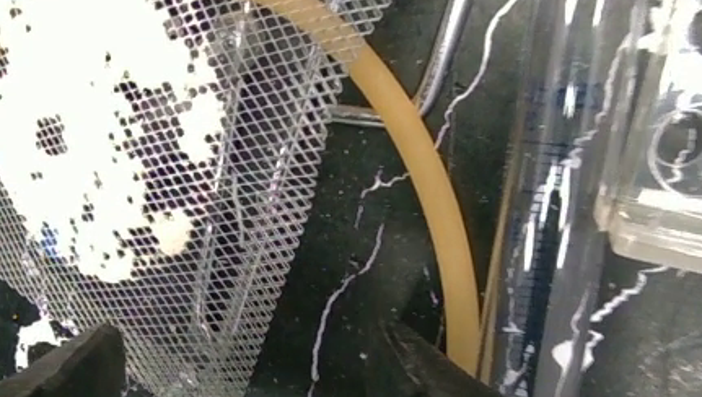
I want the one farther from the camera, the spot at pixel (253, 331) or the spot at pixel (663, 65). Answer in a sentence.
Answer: Of the spot at pixel (253, 331) and the spot at pixel (663, 65), the one with the larger depth is the spot at pixel (253, 331).
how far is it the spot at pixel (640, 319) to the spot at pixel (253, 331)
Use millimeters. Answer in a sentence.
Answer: The actual distance between the spot at pixel (640, 319) and the spot at pixel (253, 331) is close to 90 mm.
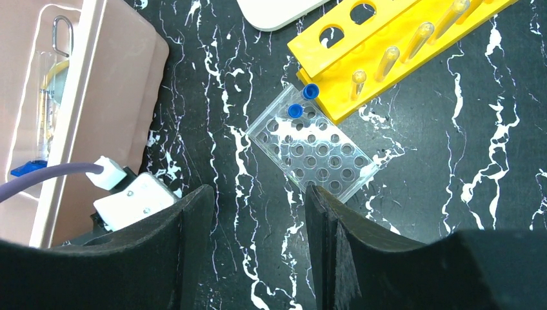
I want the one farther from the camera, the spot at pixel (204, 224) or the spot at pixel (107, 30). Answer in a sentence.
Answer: Of the spot at pixel (204, 224) and the spot at pixel (107, 30), the one with the larger depth is the spot at pixel (107, 30).
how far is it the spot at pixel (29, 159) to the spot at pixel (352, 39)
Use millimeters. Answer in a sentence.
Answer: The actual distance between the spot at pixel (29, 159) and the spot at pixel (352, 39) is close to 435 mm.
